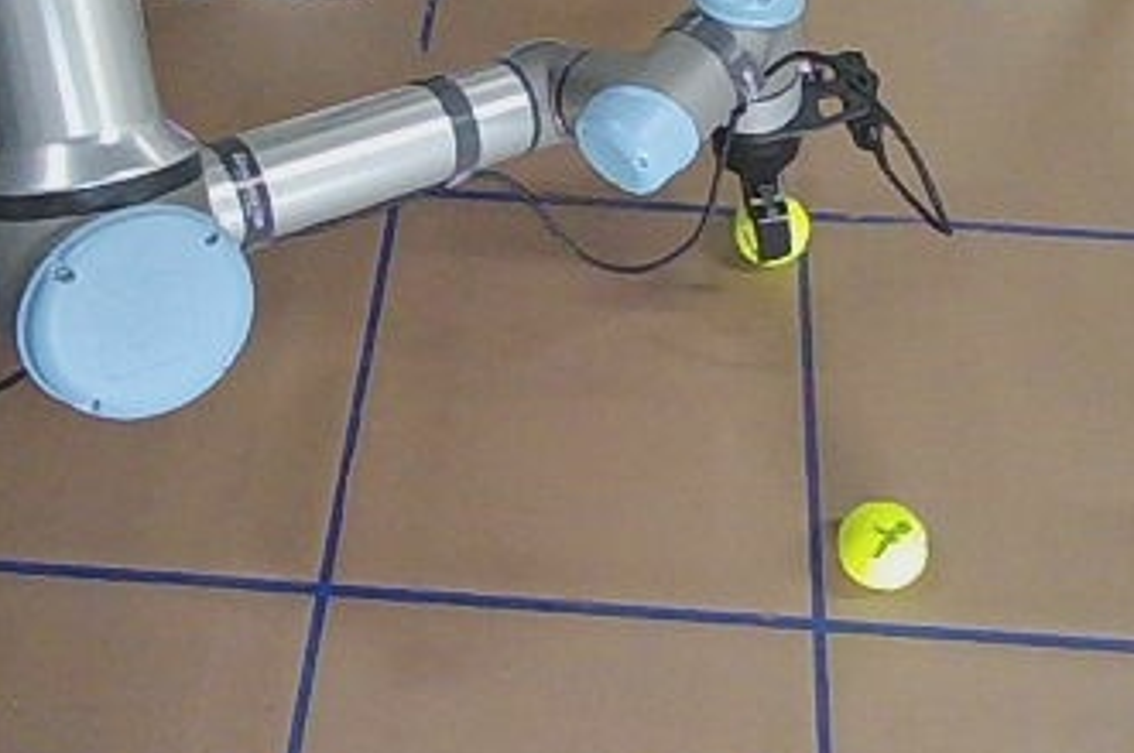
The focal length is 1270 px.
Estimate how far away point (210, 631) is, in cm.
100.1
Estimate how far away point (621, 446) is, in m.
1.09
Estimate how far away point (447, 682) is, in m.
0.98
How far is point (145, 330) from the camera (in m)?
0.64
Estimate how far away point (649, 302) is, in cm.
117.8
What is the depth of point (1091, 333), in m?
1.16
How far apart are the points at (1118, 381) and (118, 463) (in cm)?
88.1
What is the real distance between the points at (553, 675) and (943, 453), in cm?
38.6
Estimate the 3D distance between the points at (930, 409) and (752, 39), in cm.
41.6
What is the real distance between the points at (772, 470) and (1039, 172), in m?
0.44
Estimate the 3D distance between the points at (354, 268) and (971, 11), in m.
0.73
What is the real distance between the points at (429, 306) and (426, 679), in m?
0.34
